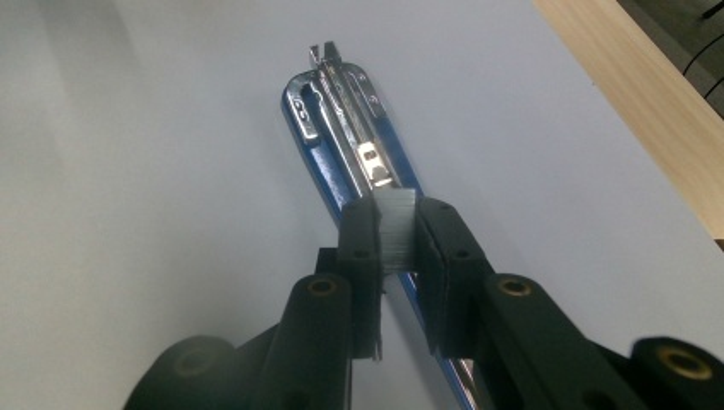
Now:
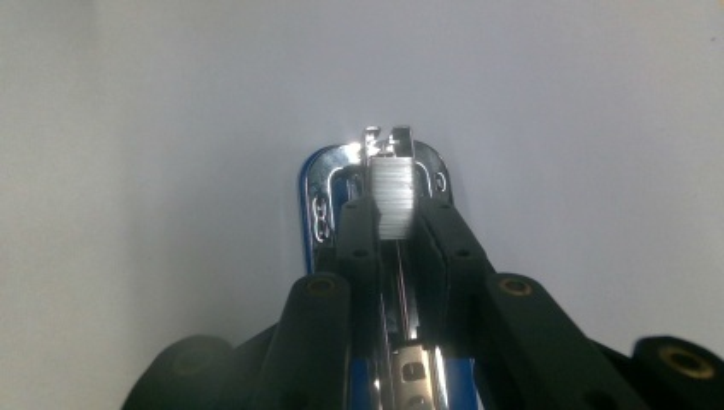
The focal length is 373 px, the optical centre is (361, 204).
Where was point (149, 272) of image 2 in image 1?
[204, 174]
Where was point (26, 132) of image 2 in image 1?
[109, 118]
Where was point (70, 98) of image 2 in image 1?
[130, 95]
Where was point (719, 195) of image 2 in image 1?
[533, 60]
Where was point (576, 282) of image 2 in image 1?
[464, 123]
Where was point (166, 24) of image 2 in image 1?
[178, 45]
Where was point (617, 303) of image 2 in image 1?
[492, 128]
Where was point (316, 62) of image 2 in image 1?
[274, 44]
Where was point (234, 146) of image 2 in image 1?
[238, 97]
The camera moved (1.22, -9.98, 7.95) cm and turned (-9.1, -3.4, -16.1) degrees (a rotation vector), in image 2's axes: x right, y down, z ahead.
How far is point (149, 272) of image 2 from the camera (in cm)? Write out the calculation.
Same point in image 1: (204, 174)
Lens distortion: small
Without the rotation = (204, 174) rotated by (9.1, 3.4, 16.1) degrees = (247, 75)
Disparity in y = 75 − 272 = -197 px
Pixels from centre = 75 − 204 = -129 px
Depth = (focal length × move down − pixels from centre × move ahead) / disparity = (373 × (-9.98) − (-129) × 7.95) / (-197) = (-3722.54 − (-1025.55)) / (-197) = -2696.99 / (-197) = 13.7 cm
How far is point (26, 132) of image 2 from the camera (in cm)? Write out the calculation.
Same point in image 1: (109, 118)
Lens distortion: small
Without the rotation = (109, 118) rotated by (9.1, 3.4, 16.1) degrees = (167, -9)
Disparity in x = 167 − 26 = 141 px
Pixels from centre = 167 − 361 = -194 px
Depth = (focal length × move right − pixels from centre × move ahead) / disparity = (373 × 1.22 − (-194) × 7.95) / 141 = (455.06 − (-1542.3)) / 141 = 1997.36 / 141 = 14.2 cm
